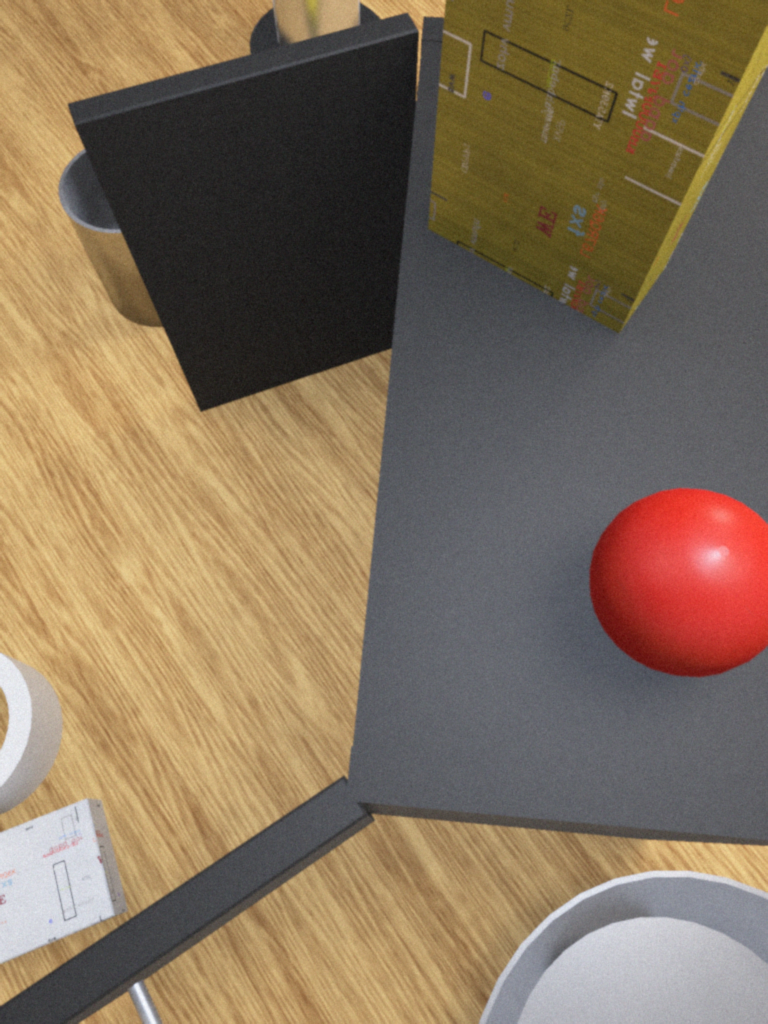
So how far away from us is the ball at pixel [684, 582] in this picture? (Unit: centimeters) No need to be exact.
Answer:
21
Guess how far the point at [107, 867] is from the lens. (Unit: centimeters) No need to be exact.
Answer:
45
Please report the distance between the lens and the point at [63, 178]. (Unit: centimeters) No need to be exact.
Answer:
54
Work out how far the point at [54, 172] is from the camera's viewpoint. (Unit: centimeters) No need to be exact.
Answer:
68
